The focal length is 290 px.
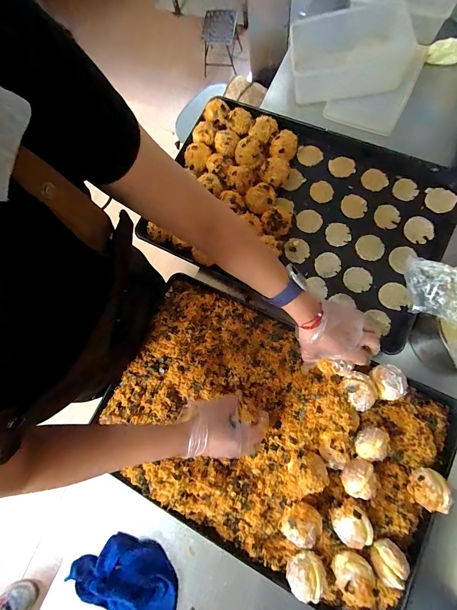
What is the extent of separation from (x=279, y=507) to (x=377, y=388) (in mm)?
257

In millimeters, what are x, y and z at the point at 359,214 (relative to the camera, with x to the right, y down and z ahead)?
(281, -192, 617)

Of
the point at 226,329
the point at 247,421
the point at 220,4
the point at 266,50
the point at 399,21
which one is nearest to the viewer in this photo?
the point at 247,421

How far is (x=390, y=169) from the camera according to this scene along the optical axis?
61.1cm

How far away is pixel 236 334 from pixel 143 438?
0.780 feet

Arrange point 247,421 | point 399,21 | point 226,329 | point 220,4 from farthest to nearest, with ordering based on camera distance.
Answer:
point 220,4 > point 399,21 > point 226,329 > point 247,421

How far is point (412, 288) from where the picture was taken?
19.11 inches

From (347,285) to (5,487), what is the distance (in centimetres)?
60.5

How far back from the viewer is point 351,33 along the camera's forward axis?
0.709 metres

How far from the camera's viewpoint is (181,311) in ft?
1.942

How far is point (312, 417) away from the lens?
1.642 ft

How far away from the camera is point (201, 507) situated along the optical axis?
1.644 feet

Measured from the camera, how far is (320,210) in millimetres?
630

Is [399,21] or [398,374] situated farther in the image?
[399,21]

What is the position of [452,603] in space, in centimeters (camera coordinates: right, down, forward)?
(41.0, 54.4, 53.3)

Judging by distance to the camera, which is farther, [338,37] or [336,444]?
[338,37]

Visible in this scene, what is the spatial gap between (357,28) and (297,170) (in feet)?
1.321

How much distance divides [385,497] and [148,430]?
1.319 ft

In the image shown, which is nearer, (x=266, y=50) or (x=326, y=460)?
(x=326, y=460)

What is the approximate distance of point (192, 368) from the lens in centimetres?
54.5

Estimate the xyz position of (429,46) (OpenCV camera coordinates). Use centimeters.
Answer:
(46.7, -59.8, 66.4)

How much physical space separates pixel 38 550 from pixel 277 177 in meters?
1.910

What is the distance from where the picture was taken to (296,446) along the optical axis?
0.495m
